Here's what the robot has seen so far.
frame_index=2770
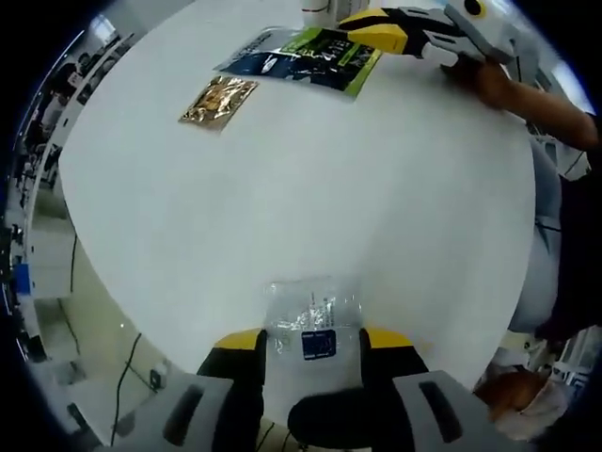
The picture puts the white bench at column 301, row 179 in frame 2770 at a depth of one hundred twenty-nine millimetres.
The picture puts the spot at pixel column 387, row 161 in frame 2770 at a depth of one hundred twenty-eight millimetres.
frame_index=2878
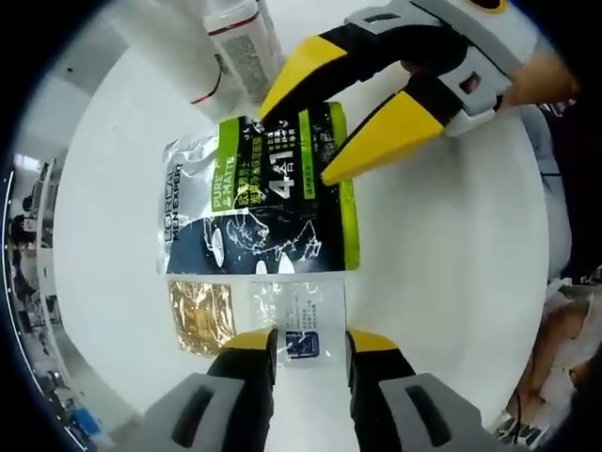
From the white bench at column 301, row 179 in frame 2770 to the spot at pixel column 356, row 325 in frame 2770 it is one hundred three millimetres.
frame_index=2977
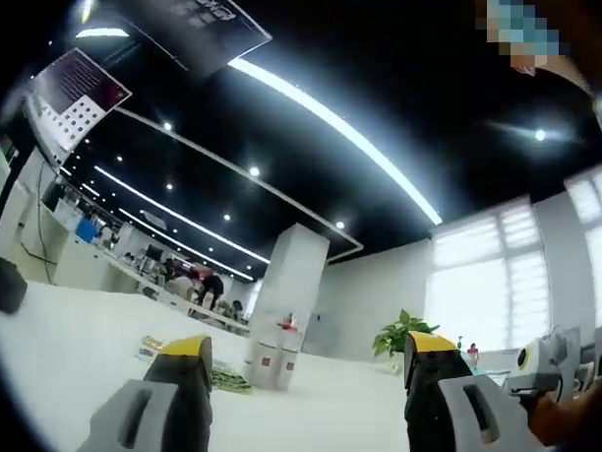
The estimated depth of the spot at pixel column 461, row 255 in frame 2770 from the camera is one hundred nineteen millimetres.
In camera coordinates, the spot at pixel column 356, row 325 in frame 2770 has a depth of one hundred eighteen millimetres.
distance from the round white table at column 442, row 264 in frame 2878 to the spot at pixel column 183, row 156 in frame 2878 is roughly two hundred fifteen millimetres
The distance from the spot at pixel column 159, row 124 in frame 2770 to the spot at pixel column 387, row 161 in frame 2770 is two hundred twenty-four millimetres.
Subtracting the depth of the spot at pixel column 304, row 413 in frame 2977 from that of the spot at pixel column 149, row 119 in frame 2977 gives two thousand thirty-one millimetres.
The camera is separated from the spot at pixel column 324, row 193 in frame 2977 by two thousand six hundred seventy-two millimetres.
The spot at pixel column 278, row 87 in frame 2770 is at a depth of one hundred thirty-five millimetres.
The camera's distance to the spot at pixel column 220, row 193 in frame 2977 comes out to three thousand three hundred fifty-six millimetres.
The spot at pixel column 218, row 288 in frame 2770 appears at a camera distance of one hundred twenty-five millimetres.
